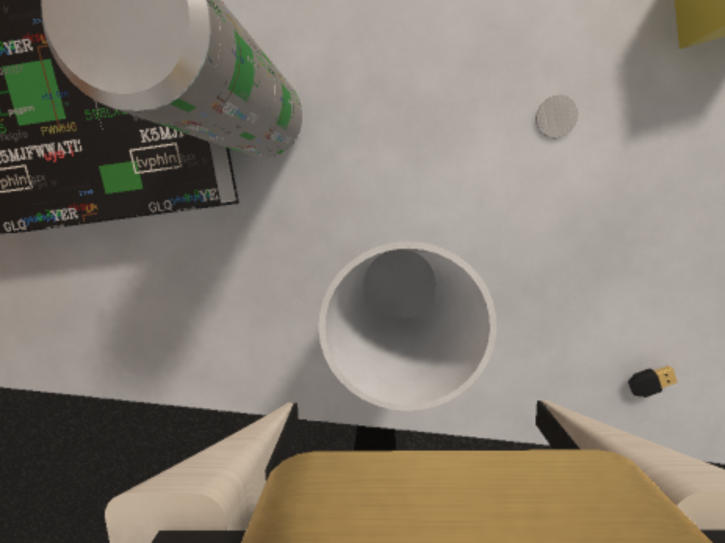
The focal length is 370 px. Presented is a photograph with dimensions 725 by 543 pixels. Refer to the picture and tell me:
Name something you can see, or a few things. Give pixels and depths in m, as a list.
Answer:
- book [64,133]: 0.224 m
- can [169,57]: 0.112 m
- plug [652,381]: 0.248 m
- cup [407,326]: 0.245 m
- coin [556,116]: 0.228 m
- cube [719,3]: 0.188 m

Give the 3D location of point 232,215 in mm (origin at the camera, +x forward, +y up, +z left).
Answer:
(256, 39, 90)

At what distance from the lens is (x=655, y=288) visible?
0.804 feet

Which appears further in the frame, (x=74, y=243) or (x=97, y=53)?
(x=74, y=243)

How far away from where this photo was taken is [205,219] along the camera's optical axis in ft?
0.845

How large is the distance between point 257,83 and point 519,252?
189mm

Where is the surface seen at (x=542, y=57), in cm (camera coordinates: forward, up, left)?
(22.4, 13.3, -11.2)

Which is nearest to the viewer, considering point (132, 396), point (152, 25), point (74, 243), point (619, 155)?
point (152, 25)

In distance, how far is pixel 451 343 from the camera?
196 mm

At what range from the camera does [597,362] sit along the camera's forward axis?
0.257 meters

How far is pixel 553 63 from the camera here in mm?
224

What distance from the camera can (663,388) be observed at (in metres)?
0.258

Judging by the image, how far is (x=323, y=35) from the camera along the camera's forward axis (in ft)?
0.757

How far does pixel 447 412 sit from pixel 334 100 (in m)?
0.234

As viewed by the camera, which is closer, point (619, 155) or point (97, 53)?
point (97, 53)

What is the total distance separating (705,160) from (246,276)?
31.3 cm

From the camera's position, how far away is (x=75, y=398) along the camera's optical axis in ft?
4.117

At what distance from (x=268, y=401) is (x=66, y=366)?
0.518 ft
